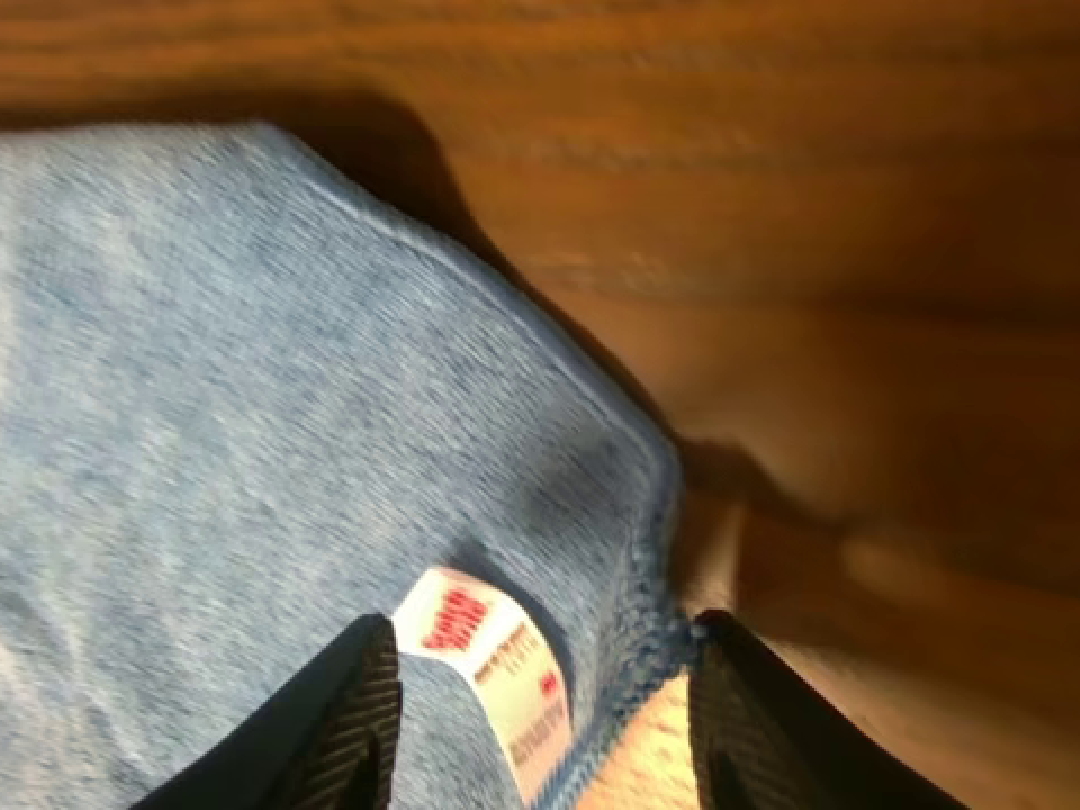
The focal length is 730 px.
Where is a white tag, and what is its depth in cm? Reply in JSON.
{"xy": [460, 619], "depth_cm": 11.4}
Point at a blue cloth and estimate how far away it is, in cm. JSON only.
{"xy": [205, 406], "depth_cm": 13.9}
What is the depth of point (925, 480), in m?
0.086
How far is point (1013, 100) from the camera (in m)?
0.074
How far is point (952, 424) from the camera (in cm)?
8.3
